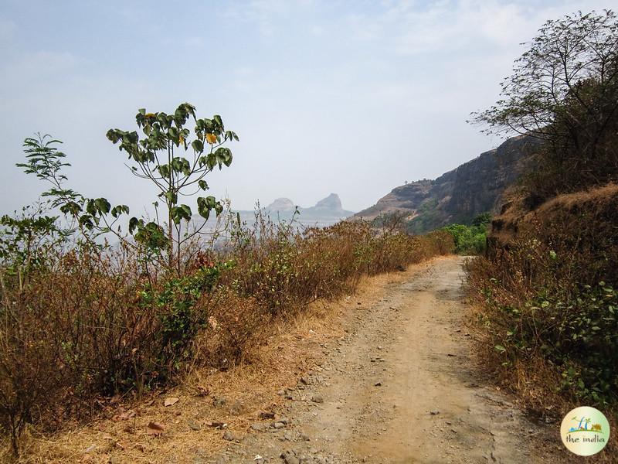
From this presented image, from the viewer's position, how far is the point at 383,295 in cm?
984

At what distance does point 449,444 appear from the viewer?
317cm

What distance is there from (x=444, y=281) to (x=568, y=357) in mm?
8128

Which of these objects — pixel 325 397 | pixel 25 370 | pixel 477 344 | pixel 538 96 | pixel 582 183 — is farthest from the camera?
pixel 538 96

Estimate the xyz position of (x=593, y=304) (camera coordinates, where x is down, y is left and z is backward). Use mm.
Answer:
(798, -3145, -4043)

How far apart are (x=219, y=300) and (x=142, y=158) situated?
6.09ft

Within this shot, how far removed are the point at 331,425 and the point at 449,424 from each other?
1.14 meters

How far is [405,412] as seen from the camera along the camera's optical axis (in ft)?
12.4

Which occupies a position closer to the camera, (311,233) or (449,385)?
(449,385)

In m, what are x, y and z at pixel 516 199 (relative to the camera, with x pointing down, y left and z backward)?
(-0.94, -5.96, -10.51)

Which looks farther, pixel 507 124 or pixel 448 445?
pixel 507 124

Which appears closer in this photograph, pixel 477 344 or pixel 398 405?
pixel 398 405

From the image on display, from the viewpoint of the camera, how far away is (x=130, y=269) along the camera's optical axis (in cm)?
386

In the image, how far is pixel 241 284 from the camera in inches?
248

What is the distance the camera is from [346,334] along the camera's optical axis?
21.6ft

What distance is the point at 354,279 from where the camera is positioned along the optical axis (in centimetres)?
977

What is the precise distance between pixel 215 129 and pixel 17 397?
3.09 meters

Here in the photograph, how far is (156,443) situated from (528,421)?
3.36 meters

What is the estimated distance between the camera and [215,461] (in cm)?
293

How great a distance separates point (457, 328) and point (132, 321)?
5500 millimetres

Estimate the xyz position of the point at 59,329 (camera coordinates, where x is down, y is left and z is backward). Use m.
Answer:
(0.90, 2.32, -3.41)

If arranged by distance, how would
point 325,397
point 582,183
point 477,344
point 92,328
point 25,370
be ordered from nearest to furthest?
point 25,370 < point 92,328 < point 325,397 < point 477,344 < point 582,183

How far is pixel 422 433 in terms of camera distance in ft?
11.0
